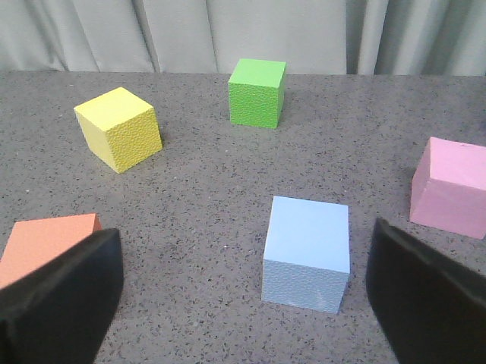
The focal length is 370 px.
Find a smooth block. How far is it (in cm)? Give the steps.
Position in the image: (448, 202)
Edges: (444, 230), (460, 142)
Apparent size = √((460 − 444)² + (230 − 142)²) = 89 px
True size ≈ 8.2 cm
Distance = focal length × true size ÷ apparent size = 370 × 8.2 ÷ 89 = 34.1 cm
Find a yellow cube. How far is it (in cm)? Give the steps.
Position in the image: (118, 124)
Edges: (106, 93), (137, 163)
Apparent size = √((137 − 106)² + (163 − 93)²) = 77 px
True size ≈ 8.5 cm
Distance = focal length × true size ÷ apparent size = 370 × 8.5 ÷ 77 = 40.8 cm
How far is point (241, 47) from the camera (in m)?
0.557
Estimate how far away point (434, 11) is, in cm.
52.1
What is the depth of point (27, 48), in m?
0.568
